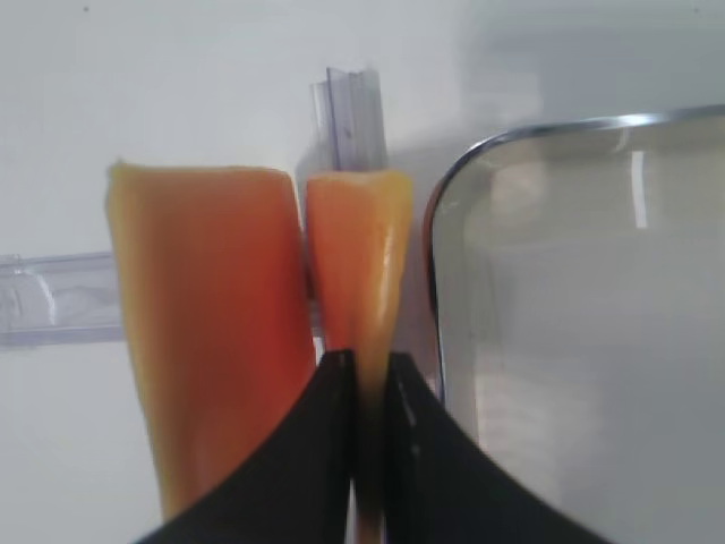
how far away is the surface at [317, 120] from the camera in this shot
Report lengths in m. Digits only. 0.184
For this image, determine the depth of the surface at [475, 221]. Report lengths in m. Digits only. 0.182
Give the depth of the surface at [627, 353] relative to the camera. Report lengths in m. Digits only. 0.181
Could you estimate how much farther the surface at [103, 302] is from the camera than the surface at [687, 257]? Report lengths in m. Digits only. 0.046
What depth does the camera see the surface at [452, 269] at? Report lengths in m. Digits only. 0.186
Work out how far the surface at [700, 194] is from the camera's viewpoint. Report lengths in m. Digits only. 0.166
